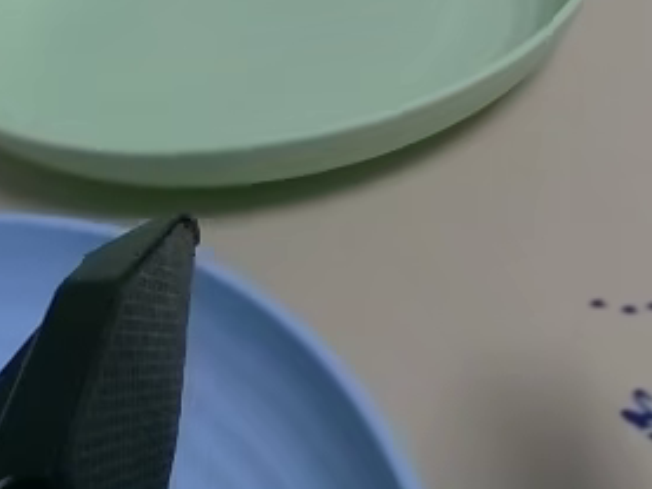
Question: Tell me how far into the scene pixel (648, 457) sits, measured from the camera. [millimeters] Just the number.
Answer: 147

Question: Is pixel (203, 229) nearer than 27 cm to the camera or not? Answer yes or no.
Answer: yes

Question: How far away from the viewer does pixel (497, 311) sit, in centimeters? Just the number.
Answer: 17.4

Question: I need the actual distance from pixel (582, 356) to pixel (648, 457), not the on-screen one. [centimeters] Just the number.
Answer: 2.2

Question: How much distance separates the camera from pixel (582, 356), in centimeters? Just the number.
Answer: 16.3

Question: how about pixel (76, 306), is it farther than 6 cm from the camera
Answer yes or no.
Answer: yes

